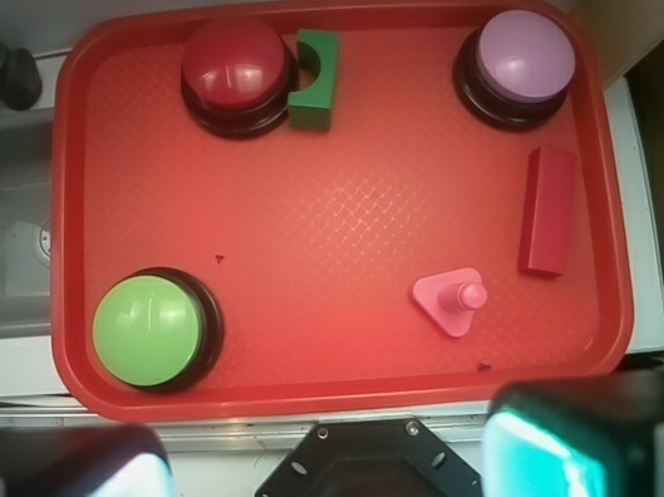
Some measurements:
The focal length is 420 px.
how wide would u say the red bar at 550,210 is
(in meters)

0.035 m

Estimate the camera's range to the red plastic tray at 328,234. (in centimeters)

29.9 cm

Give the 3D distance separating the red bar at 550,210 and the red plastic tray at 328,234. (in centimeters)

15.8 cm

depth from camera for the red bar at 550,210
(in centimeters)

28.7 cm

